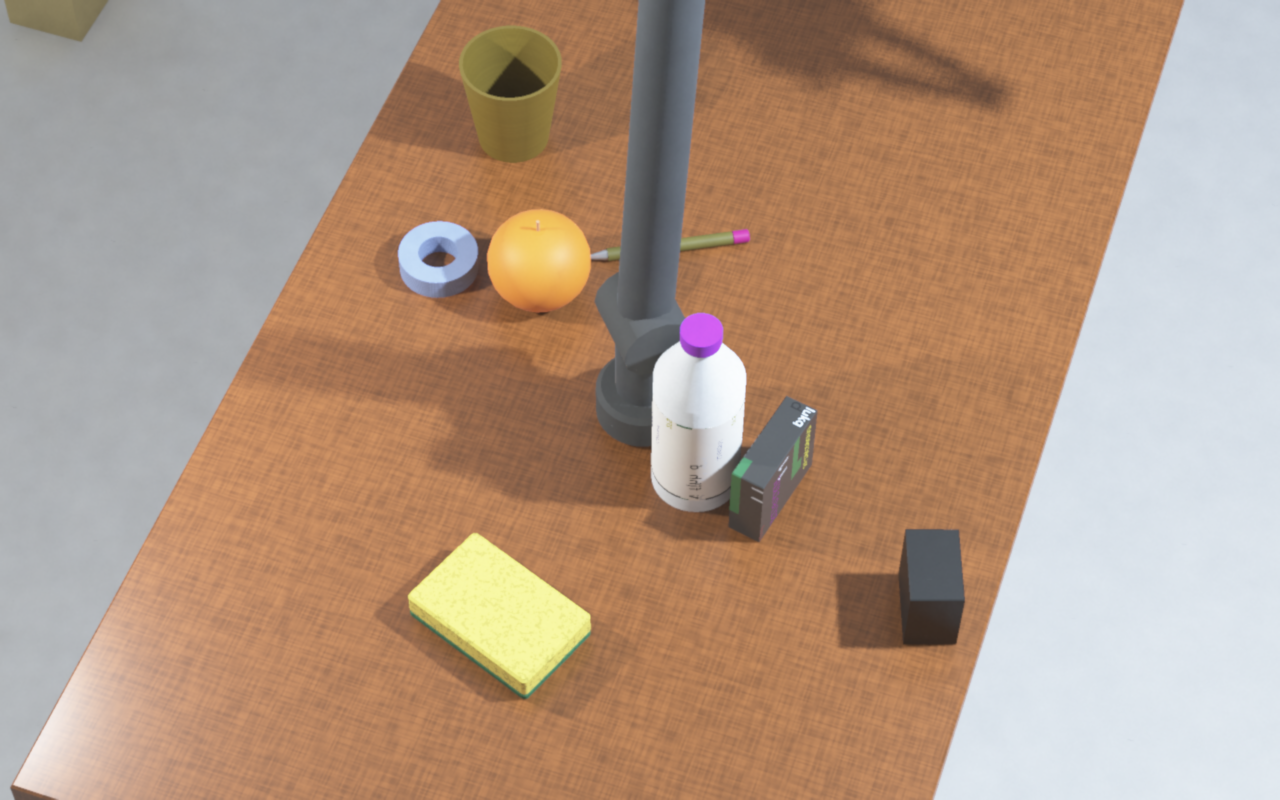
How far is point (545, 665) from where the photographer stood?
189.6 centimetres

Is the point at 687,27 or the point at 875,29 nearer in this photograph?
the point at 687,27

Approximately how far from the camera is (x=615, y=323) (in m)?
1.945

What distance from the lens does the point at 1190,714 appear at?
9.677 ft

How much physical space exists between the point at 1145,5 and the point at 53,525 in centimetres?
144.5

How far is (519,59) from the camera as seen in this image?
2197 mm

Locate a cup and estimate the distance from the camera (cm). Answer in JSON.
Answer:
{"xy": [511, 90], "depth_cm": 222.0}

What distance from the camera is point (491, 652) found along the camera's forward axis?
1.897 metres

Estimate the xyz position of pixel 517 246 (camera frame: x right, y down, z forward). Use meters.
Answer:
(-0.095, -0.119, 2.061)

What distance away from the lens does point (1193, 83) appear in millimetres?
3514

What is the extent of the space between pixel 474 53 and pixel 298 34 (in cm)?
143.3

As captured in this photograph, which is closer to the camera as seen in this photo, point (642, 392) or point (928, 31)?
point (642, 392)

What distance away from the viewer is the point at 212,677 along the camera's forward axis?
1.913 m

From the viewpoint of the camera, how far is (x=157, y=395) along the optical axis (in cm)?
319.9

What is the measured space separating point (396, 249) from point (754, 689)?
0.494 metres

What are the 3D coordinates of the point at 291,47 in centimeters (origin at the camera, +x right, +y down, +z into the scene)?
(-46.4, -46.9, 354.0)

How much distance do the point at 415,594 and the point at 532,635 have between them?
0.302 ft

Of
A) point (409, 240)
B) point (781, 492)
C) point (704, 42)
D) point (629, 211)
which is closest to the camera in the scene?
point (629, 211)
